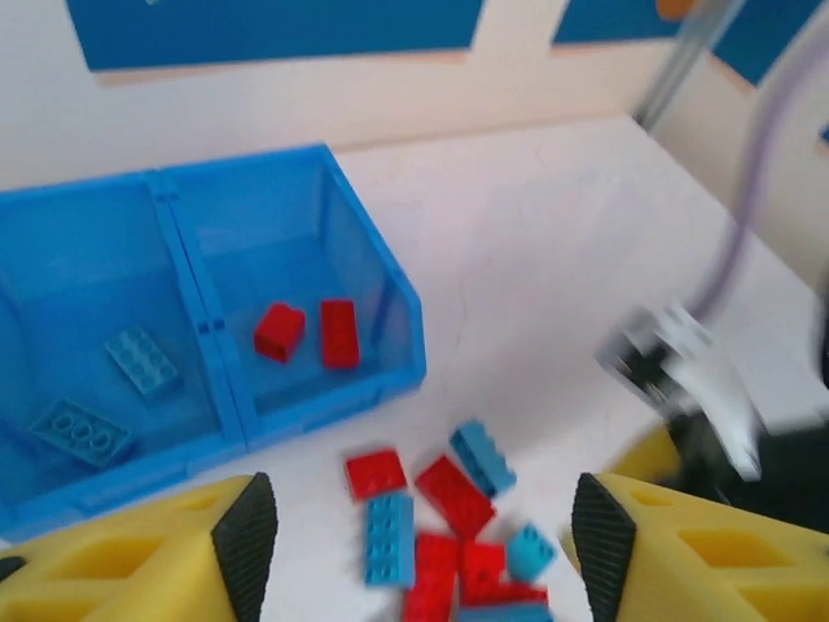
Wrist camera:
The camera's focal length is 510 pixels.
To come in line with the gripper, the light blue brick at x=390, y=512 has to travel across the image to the right.
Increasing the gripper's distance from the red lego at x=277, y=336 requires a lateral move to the right.
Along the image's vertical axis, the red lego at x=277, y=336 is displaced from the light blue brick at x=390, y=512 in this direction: up.
